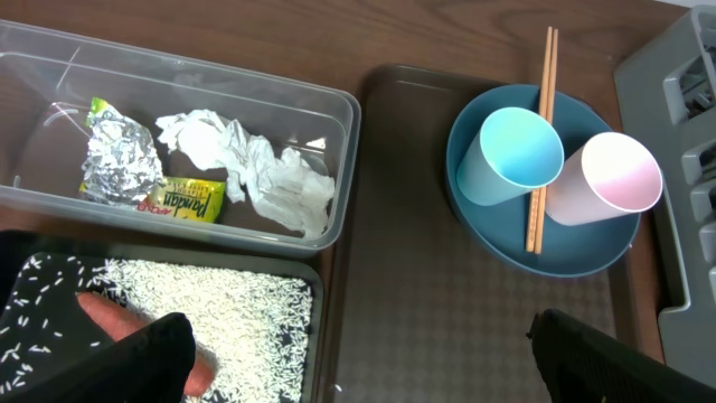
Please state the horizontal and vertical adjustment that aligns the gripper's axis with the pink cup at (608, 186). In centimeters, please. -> right 24.6cm, then down 7.2cm
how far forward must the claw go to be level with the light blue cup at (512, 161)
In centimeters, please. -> 27.1cm
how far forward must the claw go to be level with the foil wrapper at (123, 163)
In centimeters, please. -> 23.7cm
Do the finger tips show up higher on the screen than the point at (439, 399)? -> yes
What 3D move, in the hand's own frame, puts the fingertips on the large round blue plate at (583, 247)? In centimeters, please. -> right 22.3cm, then down 12.8cm, then forward 23.4cm
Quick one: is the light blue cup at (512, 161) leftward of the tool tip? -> no
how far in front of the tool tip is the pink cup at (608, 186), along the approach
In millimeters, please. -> 259mm
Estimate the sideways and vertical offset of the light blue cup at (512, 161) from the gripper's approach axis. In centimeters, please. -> right 15.1cm, then down 5.1cm
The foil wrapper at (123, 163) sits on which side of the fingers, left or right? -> left
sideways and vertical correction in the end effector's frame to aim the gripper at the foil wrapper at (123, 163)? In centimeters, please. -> left 21.5cm, then down 4.1cm
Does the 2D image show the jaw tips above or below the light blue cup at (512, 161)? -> below
